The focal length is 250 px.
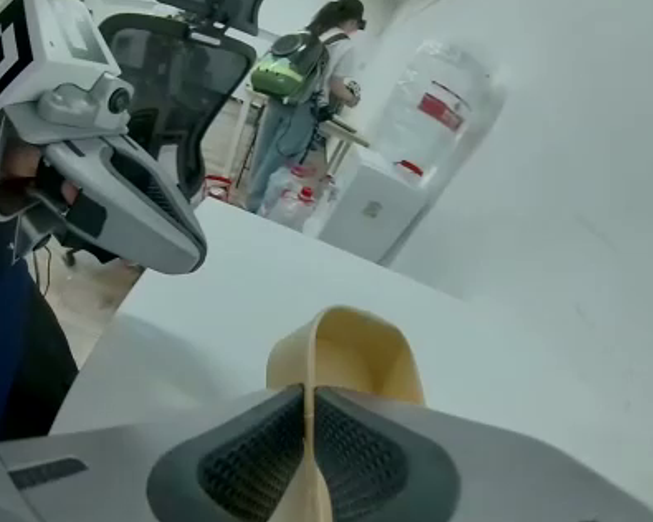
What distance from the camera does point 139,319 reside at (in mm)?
198

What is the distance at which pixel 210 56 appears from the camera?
571mm

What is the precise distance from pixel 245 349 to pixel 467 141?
0.921 metres

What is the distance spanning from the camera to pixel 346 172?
0.901 m

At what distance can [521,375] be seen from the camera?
1.221ft

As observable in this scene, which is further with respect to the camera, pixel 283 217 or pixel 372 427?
pixel 283 217

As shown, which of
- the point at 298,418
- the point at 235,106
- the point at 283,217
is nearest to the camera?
the point at 298,418

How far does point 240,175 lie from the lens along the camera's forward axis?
212.0cm

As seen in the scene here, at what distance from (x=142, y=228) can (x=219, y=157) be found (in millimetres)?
2523

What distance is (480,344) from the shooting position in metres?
0.462

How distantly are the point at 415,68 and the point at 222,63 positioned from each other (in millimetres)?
617

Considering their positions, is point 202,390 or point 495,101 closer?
point 202,390

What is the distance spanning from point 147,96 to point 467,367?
39.86 inches

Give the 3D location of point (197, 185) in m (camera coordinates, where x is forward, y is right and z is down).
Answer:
(0.926, -0.528, -0.314)

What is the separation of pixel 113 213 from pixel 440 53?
943mm

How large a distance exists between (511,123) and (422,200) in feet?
1.265

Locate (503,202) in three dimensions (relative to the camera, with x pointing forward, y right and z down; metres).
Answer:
(0.557, 0.449, -0.149)

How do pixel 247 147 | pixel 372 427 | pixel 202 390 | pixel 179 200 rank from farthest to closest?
1. pixel 247 147
2. pixel 202 390
3. pixel 179 200
4. pixel 372 427

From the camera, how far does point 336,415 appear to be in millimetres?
90

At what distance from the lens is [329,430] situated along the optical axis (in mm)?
92

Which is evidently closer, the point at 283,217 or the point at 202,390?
the point at 202,390

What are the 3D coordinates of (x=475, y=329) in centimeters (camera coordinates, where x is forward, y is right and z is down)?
(49.6, 32.7, 14.8)

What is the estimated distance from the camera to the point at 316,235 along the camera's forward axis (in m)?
0.956
